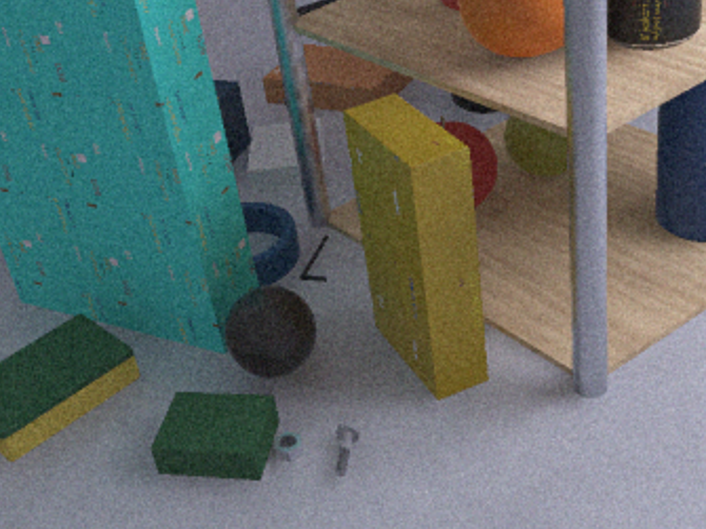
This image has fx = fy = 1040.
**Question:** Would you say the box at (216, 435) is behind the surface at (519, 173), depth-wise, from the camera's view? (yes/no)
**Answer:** no

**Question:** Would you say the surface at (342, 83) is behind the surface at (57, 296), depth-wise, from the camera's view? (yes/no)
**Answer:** yes

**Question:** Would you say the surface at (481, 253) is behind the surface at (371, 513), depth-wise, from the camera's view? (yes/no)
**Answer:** yes

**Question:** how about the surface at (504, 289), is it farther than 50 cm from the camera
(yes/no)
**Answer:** yes

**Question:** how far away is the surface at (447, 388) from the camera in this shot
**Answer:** about 65.4 cm

